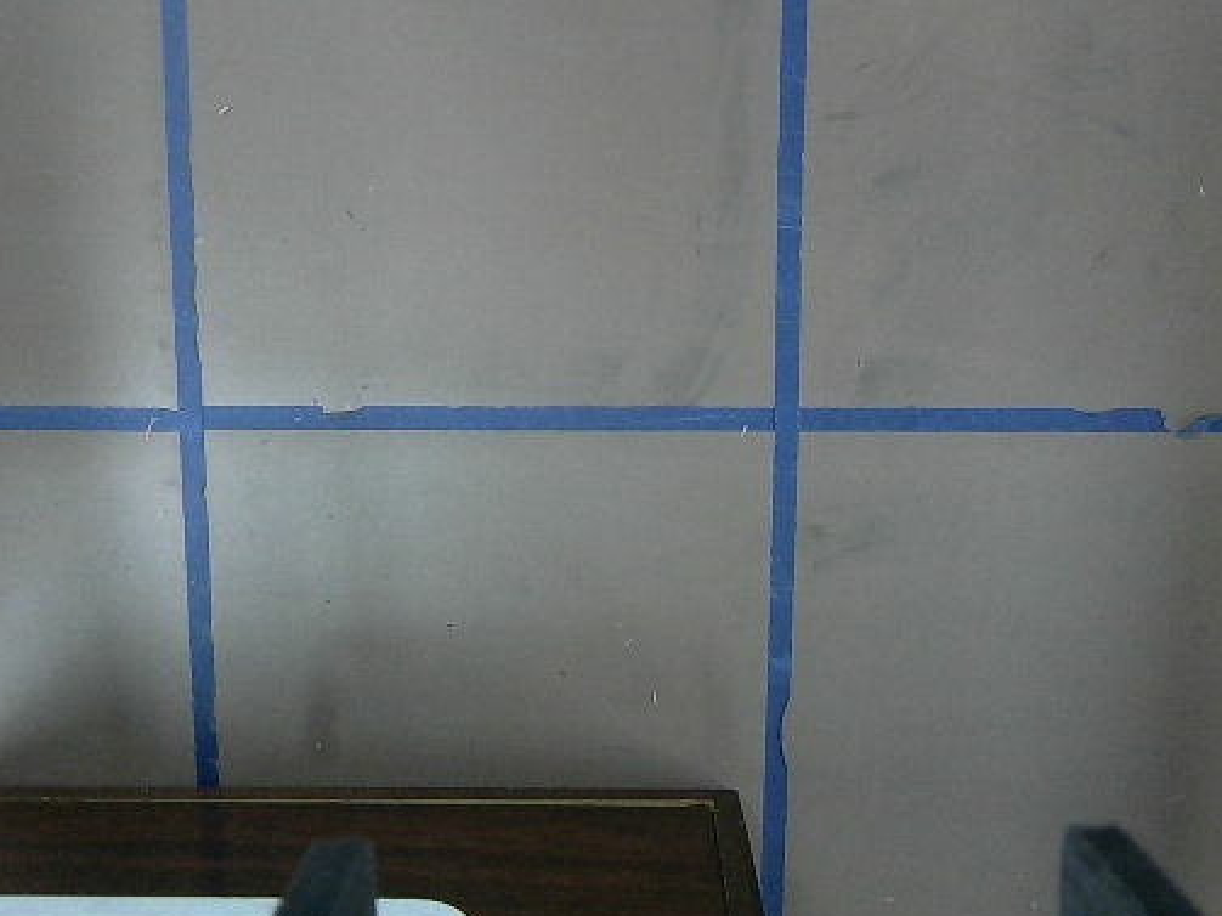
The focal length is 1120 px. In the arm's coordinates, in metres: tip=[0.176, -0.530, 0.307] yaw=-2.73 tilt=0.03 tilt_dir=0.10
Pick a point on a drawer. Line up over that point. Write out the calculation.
Drawer: pixel (574, 880)
Spot straight below the gripper: (676, 520)
Error right in the picture ≈ -0.039 m
Error up in the picture ≈ -0.122 m
Picture right, in the arm's axes = (cos(yaw), sin(yaw)) = (cos(-2.73), sin(-2.73)) = (-0.916, -0.400)
Picture up, in the arm's axes = (-sin(yaw), cos(yaw)) = (0.400, -0.916)
Move = error right × picture right + error up × picture up = -0.039 × (-0.916, -0.400) + (-0.122) × (0.400, -0.916) = (-0.013, 0.127) m
New position = tip + move = (0.176, -0.530) + (-0.013, 0.127) = (0.163, -0.403) m
Length of the move = √((-0.013)² + 0.127²) = 0.128 m
Lined up before the move (within 0.02 m)? 0.128 ≥ 0.02, so no
